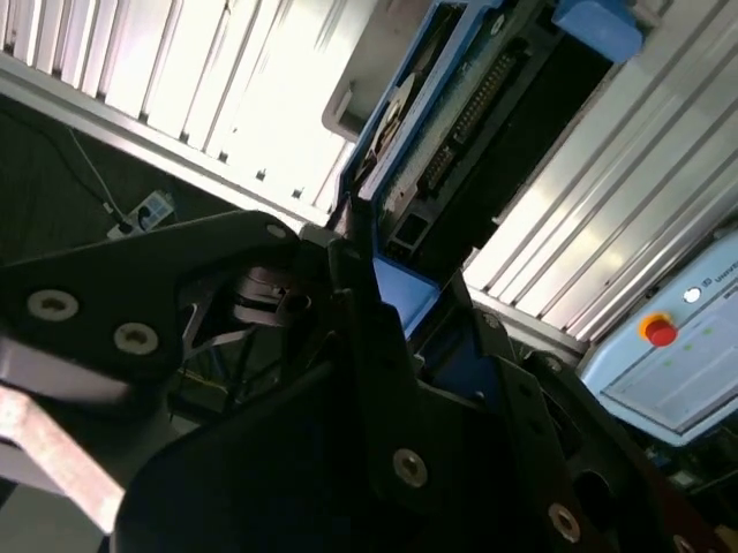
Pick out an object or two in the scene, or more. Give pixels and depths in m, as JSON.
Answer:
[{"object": "disk", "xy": [461, 104], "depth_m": 0.113}]

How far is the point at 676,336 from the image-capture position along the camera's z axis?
49.4 centimetres

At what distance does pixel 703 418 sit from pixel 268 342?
4.011 ft

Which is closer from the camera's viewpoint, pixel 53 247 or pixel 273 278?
pixel 273 278

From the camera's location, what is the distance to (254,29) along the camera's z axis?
0.40 meters

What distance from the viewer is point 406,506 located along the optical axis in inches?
2.29

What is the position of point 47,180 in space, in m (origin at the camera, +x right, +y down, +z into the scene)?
(-0.939, -0.277, 1.331)

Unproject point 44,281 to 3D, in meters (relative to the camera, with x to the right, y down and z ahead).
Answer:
(-0.048, 0.001, 0.068)

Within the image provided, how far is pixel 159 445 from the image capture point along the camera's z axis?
6.5cm

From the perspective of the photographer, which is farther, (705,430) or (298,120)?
(705,430)

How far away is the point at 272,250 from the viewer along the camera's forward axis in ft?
0.34

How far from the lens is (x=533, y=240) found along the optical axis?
0.50 m

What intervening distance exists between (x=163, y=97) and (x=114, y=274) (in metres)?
0.41

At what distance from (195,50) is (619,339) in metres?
0.53

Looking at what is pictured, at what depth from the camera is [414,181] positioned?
0.12 m

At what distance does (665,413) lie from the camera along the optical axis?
23.14 inches

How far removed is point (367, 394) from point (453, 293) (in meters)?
0.07

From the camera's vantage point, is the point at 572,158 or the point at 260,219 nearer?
the point at 260,219
